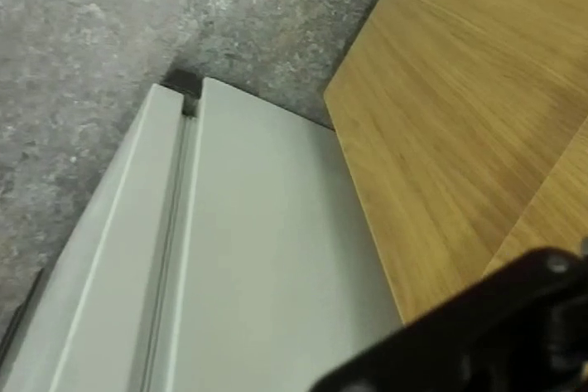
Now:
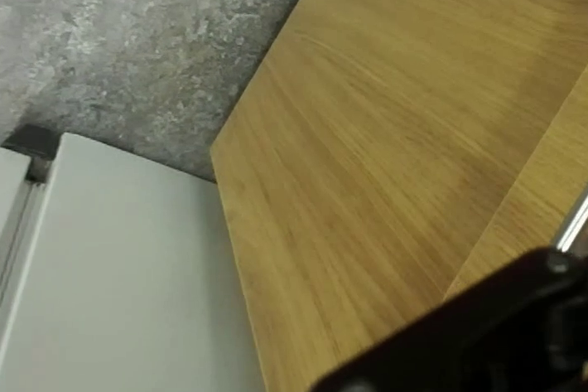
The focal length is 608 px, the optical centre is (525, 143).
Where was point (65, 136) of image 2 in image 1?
[206, 80]
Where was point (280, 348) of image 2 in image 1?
[397, 244]
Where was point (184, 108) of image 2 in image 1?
[299, 59]
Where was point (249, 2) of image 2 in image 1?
out of view
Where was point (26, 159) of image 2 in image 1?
[180, 96]
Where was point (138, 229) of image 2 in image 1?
[270, 157]
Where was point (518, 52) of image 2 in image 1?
out of view
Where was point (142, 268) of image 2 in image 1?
[276, 187]
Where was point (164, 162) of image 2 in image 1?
[282, 106]
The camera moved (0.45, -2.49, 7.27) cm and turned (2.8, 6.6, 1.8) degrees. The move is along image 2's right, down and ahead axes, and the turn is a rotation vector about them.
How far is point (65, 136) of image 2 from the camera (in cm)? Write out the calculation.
Same point in image 1: (206, 80)
Lens distortion: small
Corrected for the turn = (206, 80) rotated by (-2.8, -6.6, -1.8) degrees = (110, 118)
Parallax in x = 110 - 65 = 45 px
Pixels from centre = 110 - 525 = -415 px
Depth = (focal length * move right - pixels from centre * move ahead) / parallax = (608 * 0.45 - (-415) * 7.27) / 45 = (273.6 - (-3017.05)) / 45 = 3290.65 / 45 = 73.1 cm
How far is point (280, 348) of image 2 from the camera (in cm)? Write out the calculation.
Same point in image 1: (397, 244)
Lens distortion: small
Corrected for the turn = (397, 244) rotated by (-2.8, -6.6, -1.8) degrees = (324, 284)
Parallax in y = 284 - 348 = -64 px
Pixels from centre = 284 - 143 = 141 px
Depth = (focal length * move down - pixels from centre * move ahead) / parallax = (608 * (-2.49) - 141 * 7.27) / (-64) = (-1513.92 - 1025.07) / (-64) = -2538.99 / (-64) = 39.7 cm
